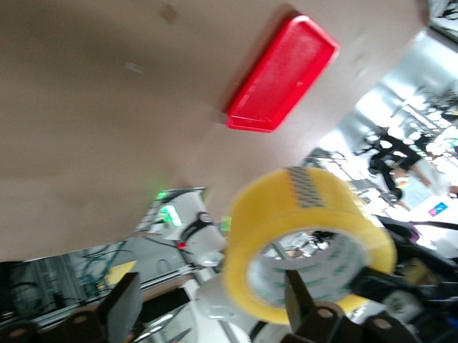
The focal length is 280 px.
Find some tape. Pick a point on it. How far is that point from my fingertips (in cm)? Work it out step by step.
Where the fingertips would meet: pixel (213, 279), depth ≈ 16.4 cm
Tape: pixel (296, 199), depth ≈ 24.1 cm
Ahead = object depth - fingertip depth = 24.1 - 16.4 = 7.7 cm
Right of the fingertips ≈ 6.7 cm
Down from the fingertips ≈ -4.0 cm
Distance = √(ahead² + right² + down²) = √(7.7² + 6.7² + (-4.0)²) = 11.0 cm
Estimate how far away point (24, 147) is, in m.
0.508
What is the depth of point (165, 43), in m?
0.512
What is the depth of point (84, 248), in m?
0.889
